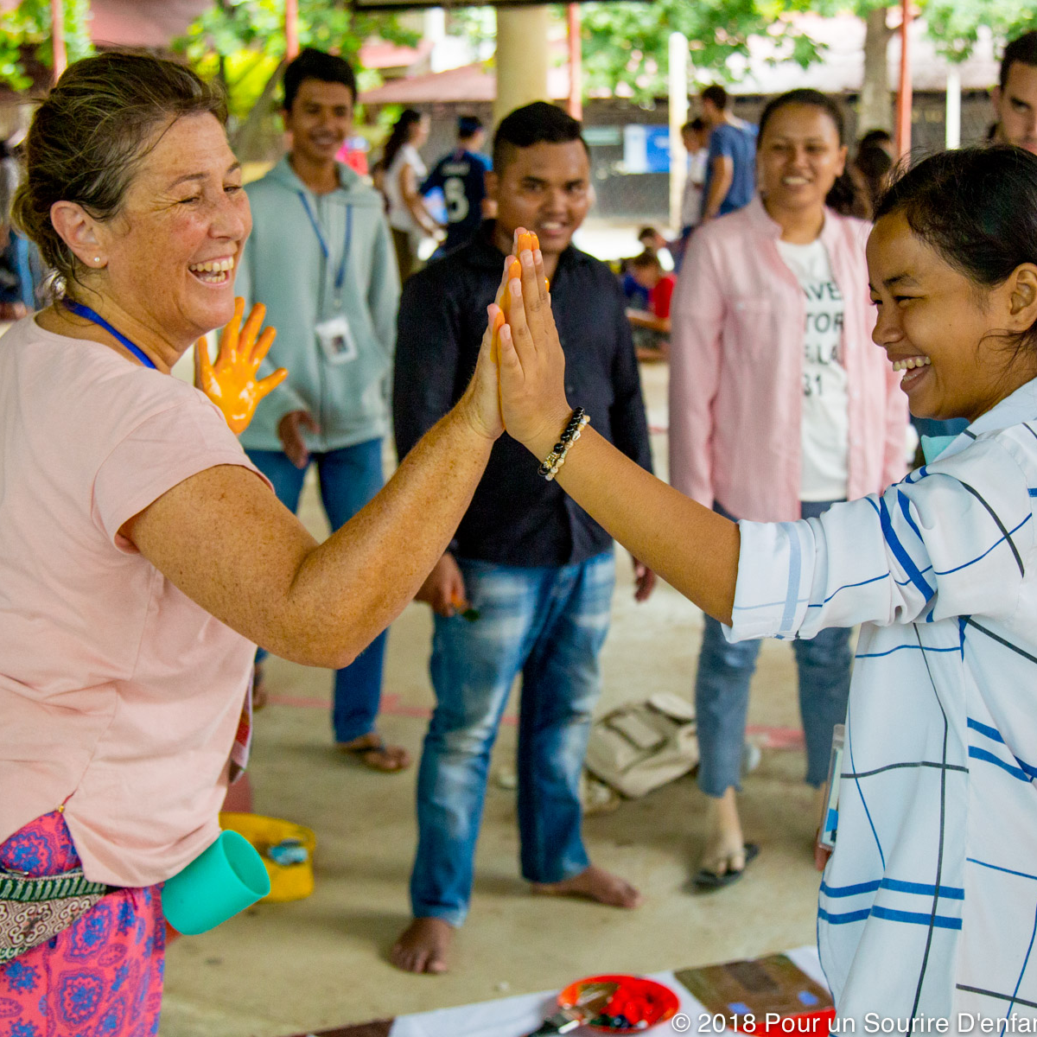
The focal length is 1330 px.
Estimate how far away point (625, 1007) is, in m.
2.391
